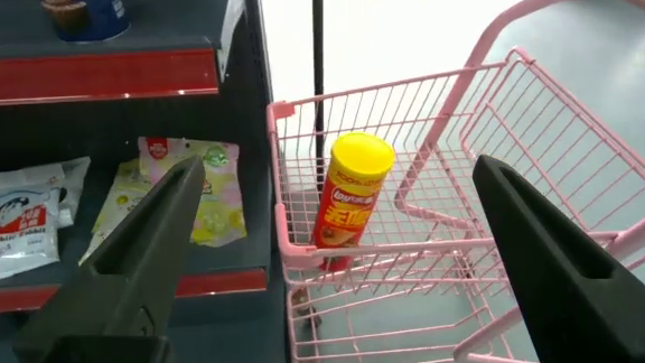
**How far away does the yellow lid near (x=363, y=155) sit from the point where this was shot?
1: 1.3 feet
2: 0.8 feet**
1: 1.3 feet

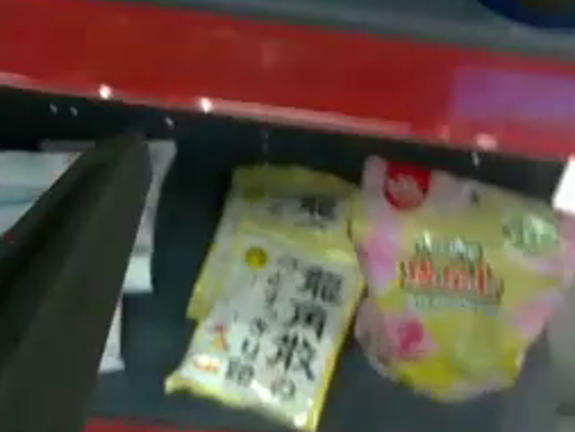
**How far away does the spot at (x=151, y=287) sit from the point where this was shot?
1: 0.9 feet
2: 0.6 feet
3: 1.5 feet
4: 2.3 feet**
4: 2.3 feet

